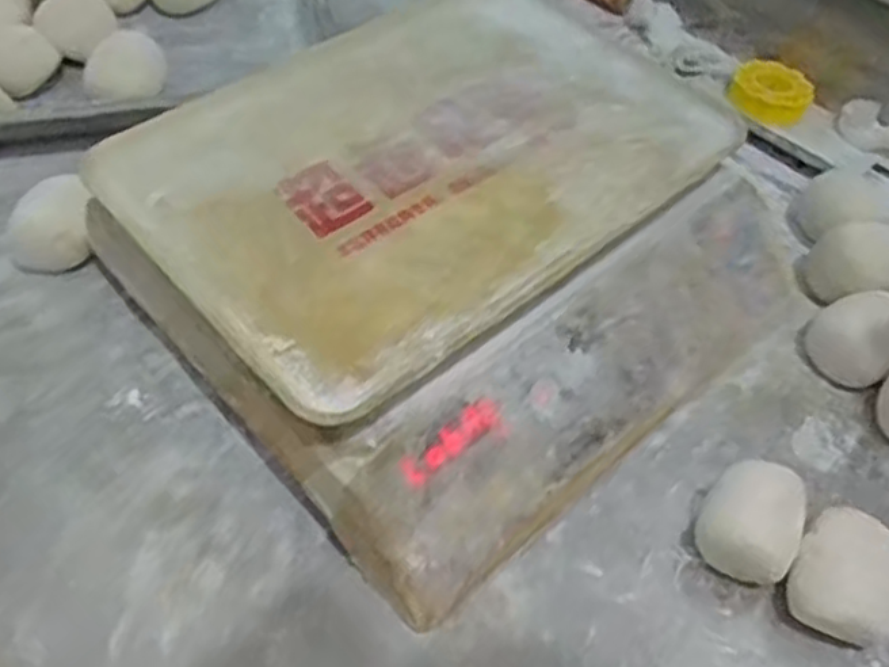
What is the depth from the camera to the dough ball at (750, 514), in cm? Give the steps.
Edges: (753, 459), (753, 584)
Physical size across the line of sight ≈ 6.5 cm
Size in pixels = 584 − 459 = 125 px
Focal length ≈ 880 px
Distance from the camera = focal length × physical size / size in pixels = 880 × 6.5 / 125 = 45.8 cm
